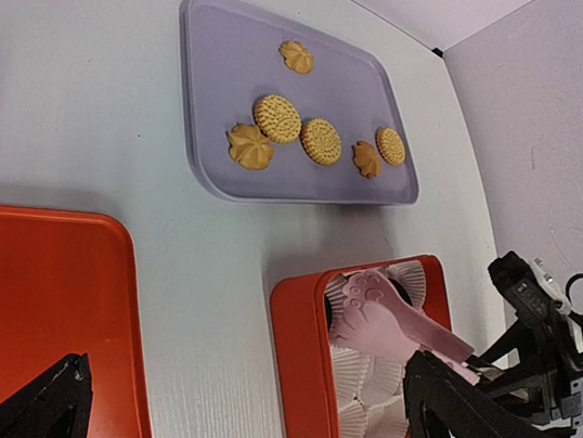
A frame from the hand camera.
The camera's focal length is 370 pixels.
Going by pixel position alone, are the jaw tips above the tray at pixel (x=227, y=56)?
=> No.
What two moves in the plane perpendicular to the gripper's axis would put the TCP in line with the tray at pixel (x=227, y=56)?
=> Left: 2.1cm / up: 5.9cm.
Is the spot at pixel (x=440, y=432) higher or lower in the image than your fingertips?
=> Lower.
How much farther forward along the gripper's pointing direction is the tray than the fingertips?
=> 29.7cm.
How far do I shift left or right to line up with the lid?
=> Left: 14.3cm.
